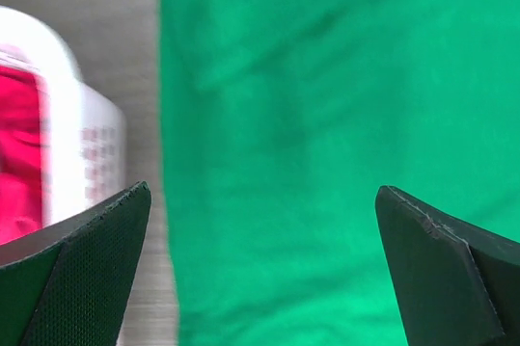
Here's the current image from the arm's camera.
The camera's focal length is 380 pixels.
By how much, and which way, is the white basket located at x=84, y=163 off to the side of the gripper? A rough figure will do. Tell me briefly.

Maybe 8 centimeters left.

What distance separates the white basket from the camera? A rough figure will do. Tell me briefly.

The white basket sits about 16 centimeters away.

